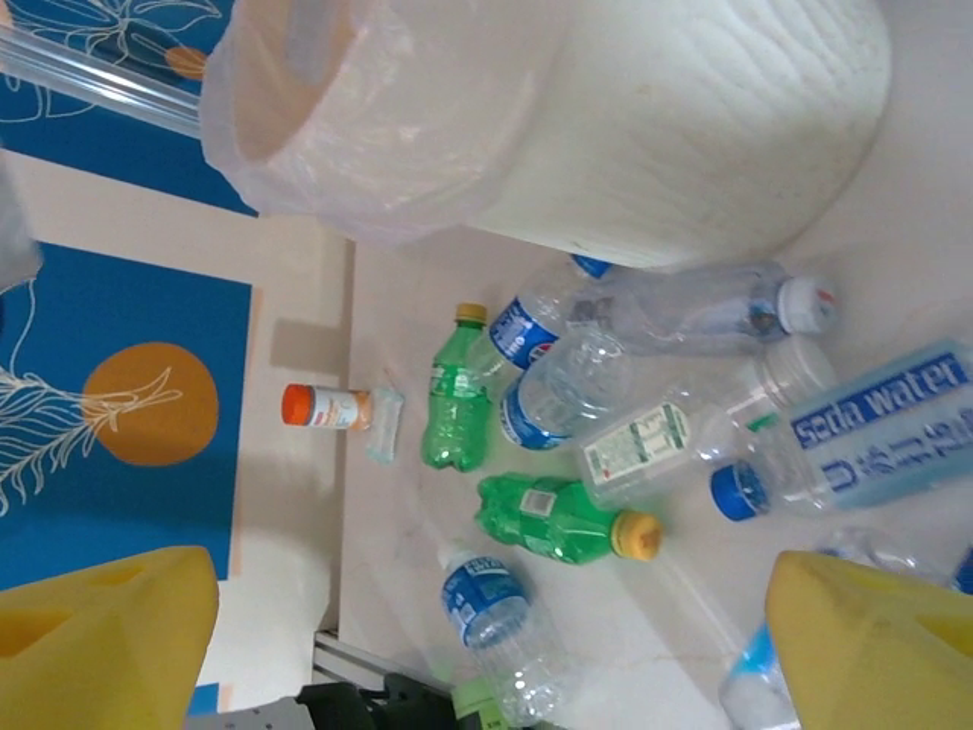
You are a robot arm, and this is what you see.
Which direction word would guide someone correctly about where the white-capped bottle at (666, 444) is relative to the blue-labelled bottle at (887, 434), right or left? Left
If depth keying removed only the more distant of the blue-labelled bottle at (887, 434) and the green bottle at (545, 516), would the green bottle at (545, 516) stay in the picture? No
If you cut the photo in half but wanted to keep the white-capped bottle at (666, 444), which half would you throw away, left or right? Left
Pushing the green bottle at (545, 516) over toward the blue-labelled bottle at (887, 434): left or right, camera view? Right
